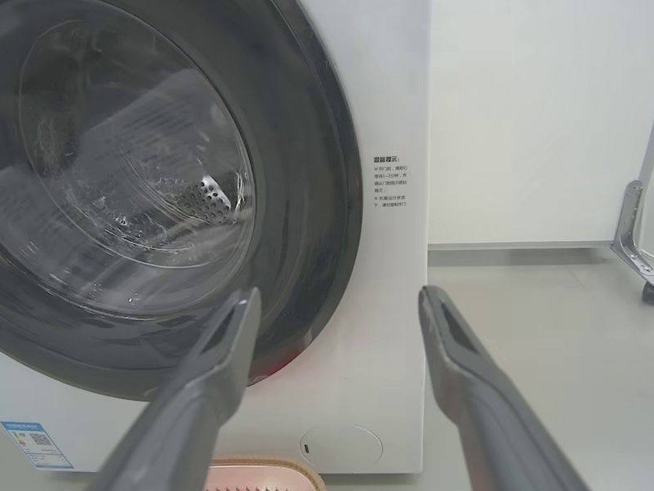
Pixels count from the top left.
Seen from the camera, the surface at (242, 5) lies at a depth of 31.6 centimeters.
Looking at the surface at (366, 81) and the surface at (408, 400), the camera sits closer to the surface at (366, 81).
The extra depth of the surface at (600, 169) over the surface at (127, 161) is 50.4 centimeters.
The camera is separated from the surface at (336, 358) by 46.7 centimeters.
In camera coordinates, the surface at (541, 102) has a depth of 90.2 centimeters.
